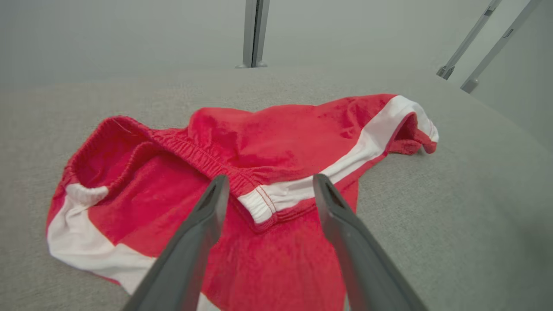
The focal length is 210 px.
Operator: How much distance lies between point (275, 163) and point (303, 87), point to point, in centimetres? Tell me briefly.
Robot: Roughly 21.0 centimetres.
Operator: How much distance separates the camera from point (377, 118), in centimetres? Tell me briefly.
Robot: 23.3 centimetres, roughly.
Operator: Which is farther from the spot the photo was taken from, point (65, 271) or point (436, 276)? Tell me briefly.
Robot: Point (436, 276) is deeper.
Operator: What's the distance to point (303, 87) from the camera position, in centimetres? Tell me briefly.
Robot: I'd say 33.6 centimetres.
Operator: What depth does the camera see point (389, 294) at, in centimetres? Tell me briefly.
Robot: I'd say 5.4 centimetres.
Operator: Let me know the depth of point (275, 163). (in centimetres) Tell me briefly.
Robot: That's 16.9 centimetres.
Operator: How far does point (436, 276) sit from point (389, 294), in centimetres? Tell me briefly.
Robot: Around 17.1 centimetres, point to point.
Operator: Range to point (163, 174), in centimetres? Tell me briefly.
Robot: It's roughly 17.3 centimetres from the lens.
